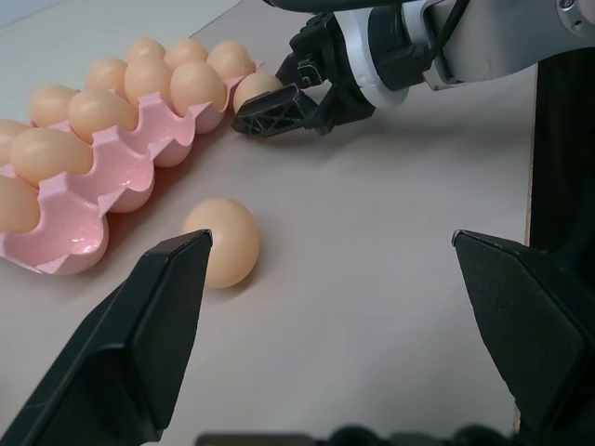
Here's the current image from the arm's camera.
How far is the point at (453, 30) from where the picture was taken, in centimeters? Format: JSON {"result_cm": 18.0}
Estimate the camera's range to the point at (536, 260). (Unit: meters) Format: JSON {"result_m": 0.074}
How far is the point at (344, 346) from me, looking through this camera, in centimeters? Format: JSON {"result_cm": 15.9}
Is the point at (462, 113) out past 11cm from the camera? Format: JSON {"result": true}
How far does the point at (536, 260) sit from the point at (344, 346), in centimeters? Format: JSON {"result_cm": 10.0}
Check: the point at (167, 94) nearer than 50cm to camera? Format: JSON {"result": true}
